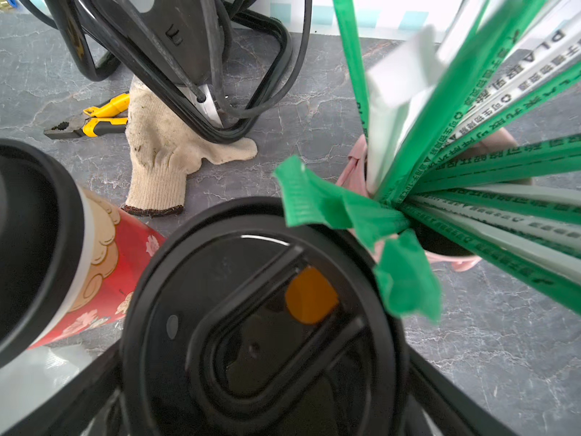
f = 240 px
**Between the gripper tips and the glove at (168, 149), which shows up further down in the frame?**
The gripper tips

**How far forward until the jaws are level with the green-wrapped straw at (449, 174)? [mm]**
99 millimetres

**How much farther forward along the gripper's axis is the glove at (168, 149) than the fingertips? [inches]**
8.8 inches

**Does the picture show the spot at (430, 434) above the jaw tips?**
No

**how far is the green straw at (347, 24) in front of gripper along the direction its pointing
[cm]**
7.1 centimetres

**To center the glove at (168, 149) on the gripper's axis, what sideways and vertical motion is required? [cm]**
11.1 centimetres to the left, 2.1 centimetres up

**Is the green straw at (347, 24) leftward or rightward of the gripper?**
Right

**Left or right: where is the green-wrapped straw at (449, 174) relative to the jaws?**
Right

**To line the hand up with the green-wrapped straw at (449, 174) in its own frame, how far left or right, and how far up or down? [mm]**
129 millimetres to the right, 34 millimetres up

